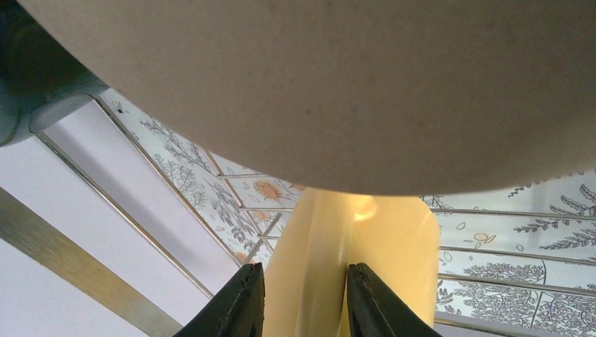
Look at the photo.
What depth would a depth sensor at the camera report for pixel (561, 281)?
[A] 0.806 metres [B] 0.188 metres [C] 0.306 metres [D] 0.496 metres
B
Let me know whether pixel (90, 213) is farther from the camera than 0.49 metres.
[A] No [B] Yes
A
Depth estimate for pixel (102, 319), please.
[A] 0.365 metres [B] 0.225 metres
B
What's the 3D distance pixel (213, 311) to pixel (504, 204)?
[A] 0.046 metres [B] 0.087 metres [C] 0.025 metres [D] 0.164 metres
D
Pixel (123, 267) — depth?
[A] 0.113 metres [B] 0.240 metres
B
